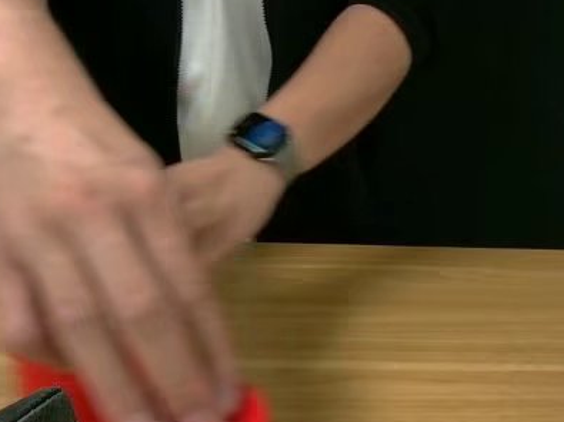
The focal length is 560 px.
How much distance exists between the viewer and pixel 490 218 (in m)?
0.937

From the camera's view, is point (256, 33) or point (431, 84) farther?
point (431, 84)

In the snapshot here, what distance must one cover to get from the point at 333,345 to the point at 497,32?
23.68 inches

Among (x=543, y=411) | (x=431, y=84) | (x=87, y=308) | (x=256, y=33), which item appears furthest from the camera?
(x=431, y=84)

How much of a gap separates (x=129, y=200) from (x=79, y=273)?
0.035 meters

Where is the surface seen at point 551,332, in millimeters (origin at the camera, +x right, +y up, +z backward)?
(236, -107, -462)

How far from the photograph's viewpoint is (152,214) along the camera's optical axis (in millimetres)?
235

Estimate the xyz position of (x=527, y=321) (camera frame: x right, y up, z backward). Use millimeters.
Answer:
(221, -100, -479)

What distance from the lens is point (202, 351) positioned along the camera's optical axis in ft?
0.737

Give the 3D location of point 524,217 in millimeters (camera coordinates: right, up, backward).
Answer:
(425, -11, -934)

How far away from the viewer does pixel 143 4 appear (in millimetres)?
578

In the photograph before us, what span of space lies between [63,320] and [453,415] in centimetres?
27.1

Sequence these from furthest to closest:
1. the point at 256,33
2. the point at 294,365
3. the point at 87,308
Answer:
the point at 256,33 > the point at 294,365 > the point at 87,308

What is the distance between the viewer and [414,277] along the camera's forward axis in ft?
1.851

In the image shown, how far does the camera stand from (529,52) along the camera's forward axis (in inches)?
32.48

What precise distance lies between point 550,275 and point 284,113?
1.139 feet

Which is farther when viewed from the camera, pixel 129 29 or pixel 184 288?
pixel 129 29

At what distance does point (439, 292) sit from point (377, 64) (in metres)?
0.230

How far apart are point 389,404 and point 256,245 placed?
0.973ft

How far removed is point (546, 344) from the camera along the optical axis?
17.59 inches

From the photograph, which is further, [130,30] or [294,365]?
[130,30]

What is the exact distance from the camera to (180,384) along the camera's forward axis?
0.215 meters

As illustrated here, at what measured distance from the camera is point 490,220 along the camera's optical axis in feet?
3.077
